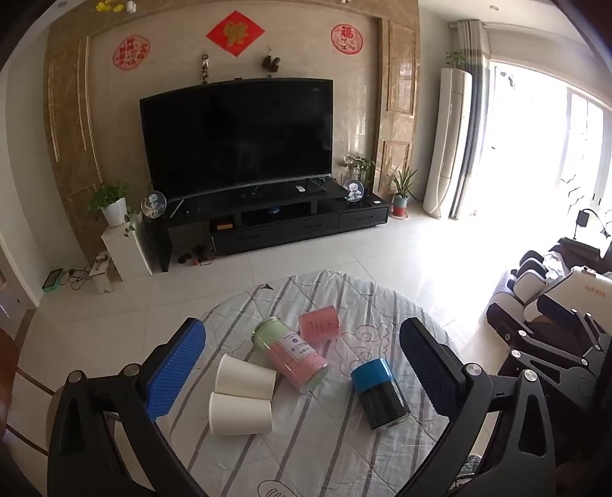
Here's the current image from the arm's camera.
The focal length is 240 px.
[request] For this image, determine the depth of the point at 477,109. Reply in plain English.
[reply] Roughly 1.64 m from the viewpoint.
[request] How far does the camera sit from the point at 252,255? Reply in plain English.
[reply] It's roughly 1.82 m from the lens.
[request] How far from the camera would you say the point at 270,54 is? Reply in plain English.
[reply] Maybe 1.34 m.
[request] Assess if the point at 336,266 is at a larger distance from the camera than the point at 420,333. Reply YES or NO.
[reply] YES
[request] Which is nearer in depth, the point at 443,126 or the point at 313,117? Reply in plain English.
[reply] It looks like the point at 313,117 is nearer.
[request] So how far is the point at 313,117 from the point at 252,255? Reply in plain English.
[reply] Around 1.19 m, point to point.
